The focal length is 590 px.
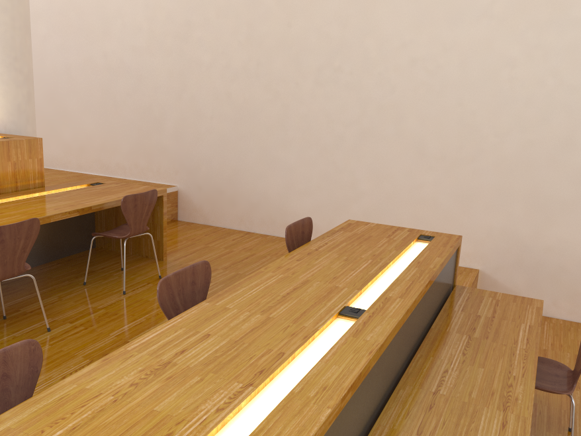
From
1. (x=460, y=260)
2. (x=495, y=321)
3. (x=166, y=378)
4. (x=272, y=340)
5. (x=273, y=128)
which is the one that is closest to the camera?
(x=166, y=378)

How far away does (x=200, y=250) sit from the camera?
5.24 metres

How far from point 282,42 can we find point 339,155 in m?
1.17

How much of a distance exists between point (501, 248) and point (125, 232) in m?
3.09

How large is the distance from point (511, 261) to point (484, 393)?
2834mm

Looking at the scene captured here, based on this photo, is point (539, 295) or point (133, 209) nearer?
point (133, 209)

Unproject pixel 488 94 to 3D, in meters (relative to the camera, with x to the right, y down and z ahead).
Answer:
(1.62, -1.01, 4.82)

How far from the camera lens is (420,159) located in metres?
5.15

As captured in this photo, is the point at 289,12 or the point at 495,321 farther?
the point at 289,12

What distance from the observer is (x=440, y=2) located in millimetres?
4850

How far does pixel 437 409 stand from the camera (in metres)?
2.24

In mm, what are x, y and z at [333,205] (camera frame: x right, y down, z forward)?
(411, -116, 5566)

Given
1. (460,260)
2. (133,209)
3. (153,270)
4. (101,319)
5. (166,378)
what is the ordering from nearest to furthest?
1. (166,378)
2. (101,319)
3. (133,209)
4. (153,270)
5. (460,260)

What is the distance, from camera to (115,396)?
164 cm

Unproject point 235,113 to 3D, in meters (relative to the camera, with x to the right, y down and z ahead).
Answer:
(-0.55, -1.03, 5.83)

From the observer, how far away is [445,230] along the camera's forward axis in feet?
16.9

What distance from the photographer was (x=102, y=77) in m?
6.42

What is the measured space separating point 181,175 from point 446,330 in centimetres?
390

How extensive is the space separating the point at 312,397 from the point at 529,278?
12.5ft

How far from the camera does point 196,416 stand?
156 centimetres

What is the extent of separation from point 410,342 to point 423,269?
0.46 meters

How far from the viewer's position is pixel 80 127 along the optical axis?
6683 millimetres

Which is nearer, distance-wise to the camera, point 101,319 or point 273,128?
point 101,319
